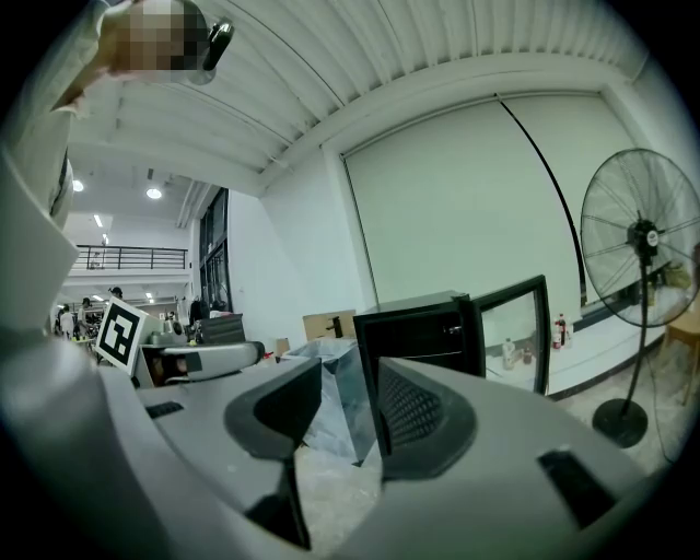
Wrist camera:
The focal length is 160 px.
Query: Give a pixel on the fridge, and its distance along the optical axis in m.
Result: (421, 327), 0.51m
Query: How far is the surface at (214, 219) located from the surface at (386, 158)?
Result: 4.70m
